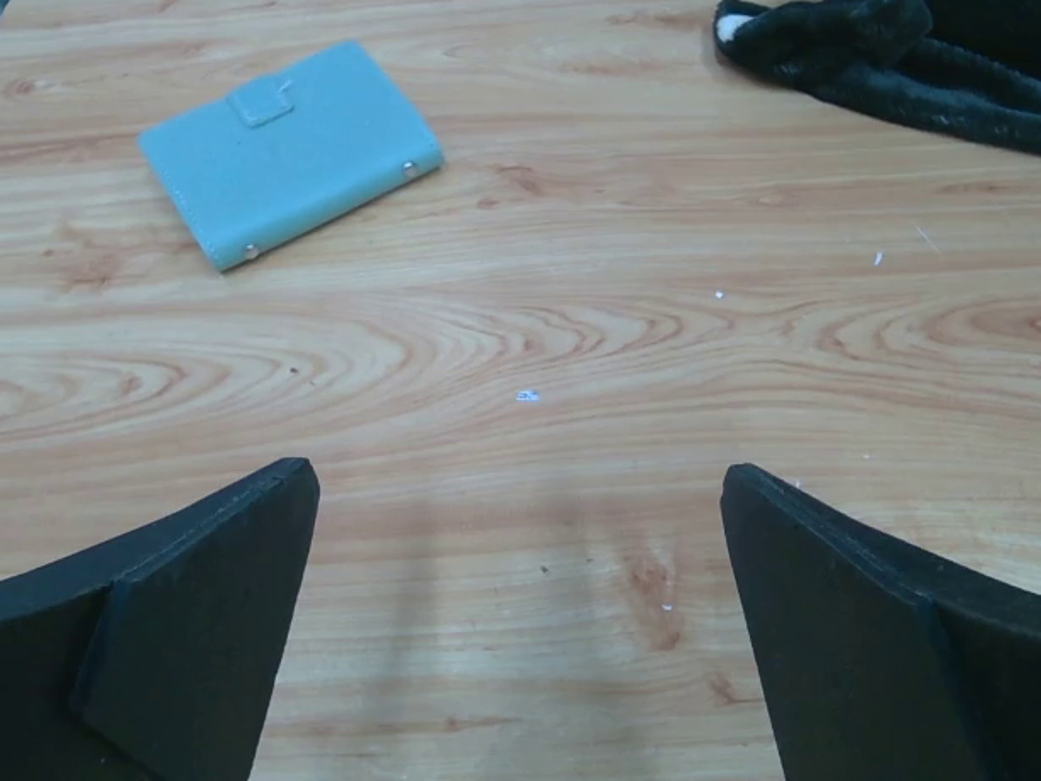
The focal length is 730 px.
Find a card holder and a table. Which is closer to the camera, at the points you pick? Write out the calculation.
Card holder: pixel (290, 153), depth ≈ 29.6 cm
Table: pixel (901, 307), depth ≈ 26.3 cm
Comparison: 26.3 < 29.6
Closer to the camera: table
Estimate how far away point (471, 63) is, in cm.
35.3
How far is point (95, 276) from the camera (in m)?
0.296
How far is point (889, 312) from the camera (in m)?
0.262
